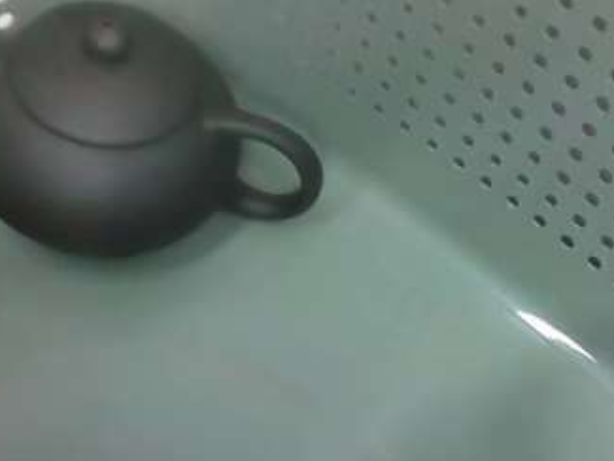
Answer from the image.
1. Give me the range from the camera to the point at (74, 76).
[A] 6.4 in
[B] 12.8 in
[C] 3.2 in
B
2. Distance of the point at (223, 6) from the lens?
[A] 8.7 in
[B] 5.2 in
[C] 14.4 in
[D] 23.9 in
C
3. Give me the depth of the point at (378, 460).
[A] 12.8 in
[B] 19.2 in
A
